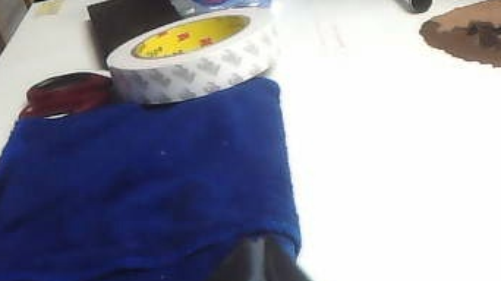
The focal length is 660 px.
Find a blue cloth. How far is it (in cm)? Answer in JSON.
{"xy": [35, 275], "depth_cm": 29.7}
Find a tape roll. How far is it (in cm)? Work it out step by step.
Pixel: (195, 56)
Opposite edges: (114, 82), (276, 32)
Apparent span = √((276 − 114)² + (82 − 32)²) = 170 px
Actual span ≈ 10.9 cm
Distance = focal length × actual span / apparent span = 660 × 10.9 / 170 = 42.3 cm
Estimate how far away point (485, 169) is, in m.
0.317
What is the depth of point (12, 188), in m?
0.361
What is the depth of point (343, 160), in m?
0.345
